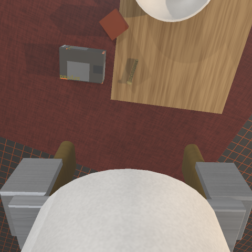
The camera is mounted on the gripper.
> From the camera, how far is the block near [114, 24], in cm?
34.9 cm
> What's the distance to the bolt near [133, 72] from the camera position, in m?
0.411 m
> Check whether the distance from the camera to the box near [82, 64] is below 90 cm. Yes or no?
Yes
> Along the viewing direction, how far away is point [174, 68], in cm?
41.2 cm
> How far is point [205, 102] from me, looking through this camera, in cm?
43.9 cm
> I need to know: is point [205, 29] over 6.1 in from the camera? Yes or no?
Yes
